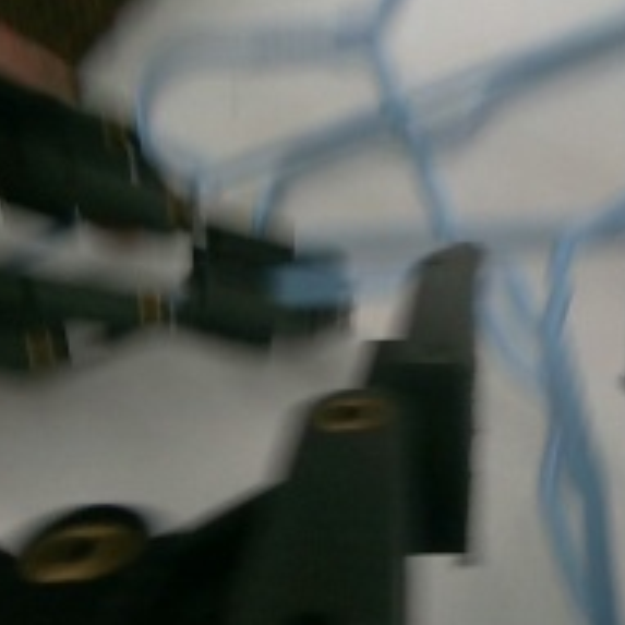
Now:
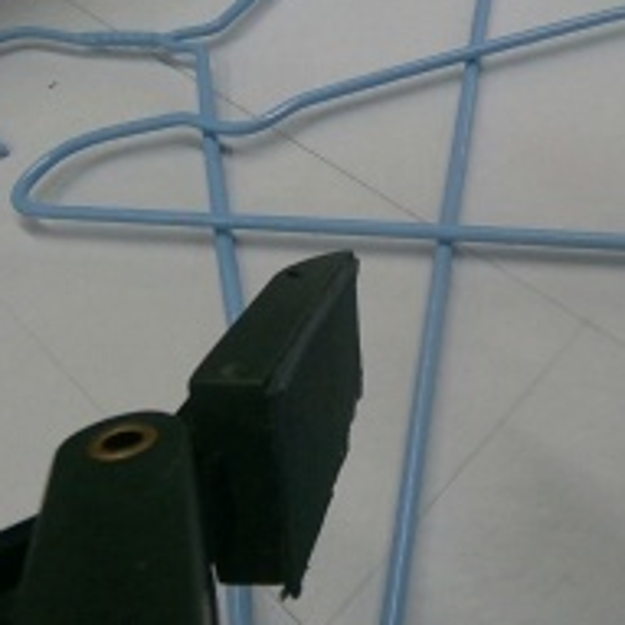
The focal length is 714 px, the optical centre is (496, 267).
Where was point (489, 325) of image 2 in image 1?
out of view
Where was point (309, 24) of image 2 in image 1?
out of view
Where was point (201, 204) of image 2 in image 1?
[420, 212]
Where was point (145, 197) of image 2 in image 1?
[366, 210]
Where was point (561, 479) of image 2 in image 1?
out of view
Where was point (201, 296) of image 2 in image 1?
hidden
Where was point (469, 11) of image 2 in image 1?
out of view
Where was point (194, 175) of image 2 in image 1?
[405, 181]
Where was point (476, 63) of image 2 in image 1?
out of view
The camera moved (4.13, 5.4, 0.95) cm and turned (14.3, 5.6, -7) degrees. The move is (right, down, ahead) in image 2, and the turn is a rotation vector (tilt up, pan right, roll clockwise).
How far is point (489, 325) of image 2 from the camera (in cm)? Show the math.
Same point in image 1: out of view, so can't triangulate
Depth by eye ≈ 17.9 cm
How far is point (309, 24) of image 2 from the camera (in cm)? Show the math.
Same point in image 1: out of view, so can't triangulate
Depth by eye ≈ 26.0 cm
